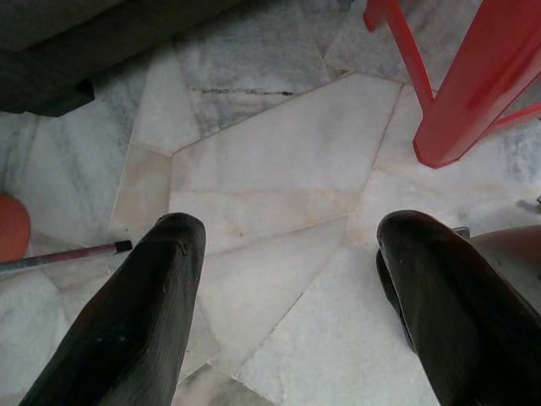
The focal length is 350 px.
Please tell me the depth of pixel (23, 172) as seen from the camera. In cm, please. About 84.5 cm.
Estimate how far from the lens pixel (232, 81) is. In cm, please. About 71.7 cm from the camera.
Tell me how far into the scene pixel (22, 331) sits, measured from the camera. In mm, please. About 793 mm from the camera.
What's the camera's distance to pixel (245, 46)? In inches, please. The camera is 28.2 in from pixel (245, 46).
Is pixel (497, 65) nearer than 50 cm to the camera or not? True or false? True.
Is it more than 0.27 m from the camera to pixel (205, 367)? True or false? True.
